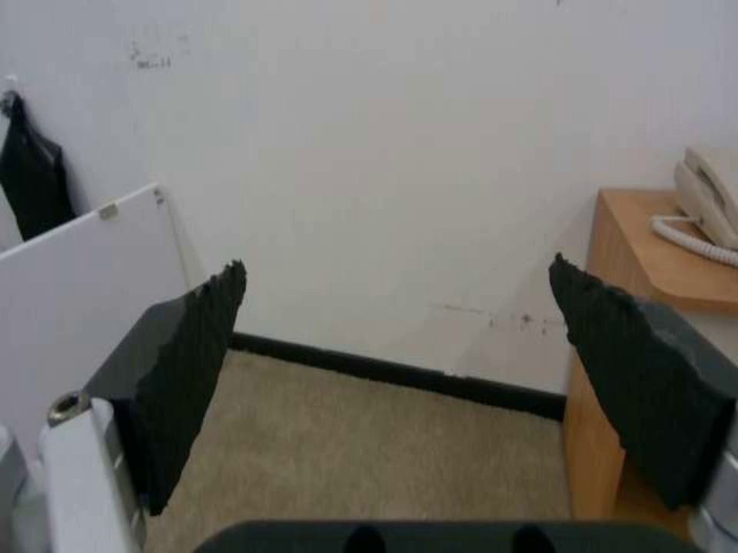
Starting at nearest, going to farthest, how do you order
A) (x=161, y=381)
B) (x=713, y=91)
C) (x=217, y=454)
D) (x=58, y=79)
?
(x=161, y=381)
(x=713, y=91)
(x=217, y=454)
(x=58, y=79)

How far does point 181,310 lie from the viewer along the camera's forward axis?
0.094 metres

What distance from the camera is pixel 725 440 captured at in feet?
0.230

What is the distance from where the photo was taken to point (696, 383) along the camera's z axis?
72 mm

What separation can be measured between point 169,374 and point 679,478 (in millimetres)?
108

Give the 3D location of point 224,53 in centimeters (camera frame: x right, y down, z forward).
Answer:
(-34.3, -39.9, 89.7)

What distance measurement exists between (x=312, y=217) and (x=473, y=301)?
43.2 centimetres

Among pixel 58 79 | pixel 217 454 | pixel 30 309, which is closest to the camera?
pixel 30 309

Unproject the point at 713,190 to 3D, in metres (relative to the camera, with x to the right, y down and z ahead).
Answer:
(0.489, -0.090, 0.527)

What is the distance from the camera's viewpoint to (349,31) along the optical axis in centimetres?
78.5

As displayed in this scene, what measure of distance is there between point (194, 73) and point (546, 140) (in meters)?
0.830

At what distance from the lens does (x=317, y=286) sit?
1038 mm

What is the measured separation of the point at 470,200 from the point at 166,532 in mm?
830

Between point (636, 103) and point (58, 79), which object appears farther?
point (58, 79)

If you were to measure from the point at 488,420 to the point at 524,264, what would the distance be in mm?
317

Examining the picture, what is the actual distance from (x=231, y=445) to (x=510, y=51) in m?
0.905

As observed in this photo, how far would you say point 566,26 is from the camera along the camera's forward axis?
0.658 m

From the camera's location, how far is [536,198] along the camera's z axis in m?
0.774

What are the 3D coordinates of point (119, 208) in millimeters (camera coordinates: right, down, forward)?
(-626, -127, 947)

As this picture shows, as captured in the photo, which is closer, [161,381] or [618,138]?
[161,381]

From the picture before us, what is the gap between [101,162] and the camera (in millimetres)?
1143

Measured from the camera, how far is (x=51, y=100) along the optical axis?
1.129 meters

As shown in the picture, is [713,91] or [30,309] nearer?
[713,91]
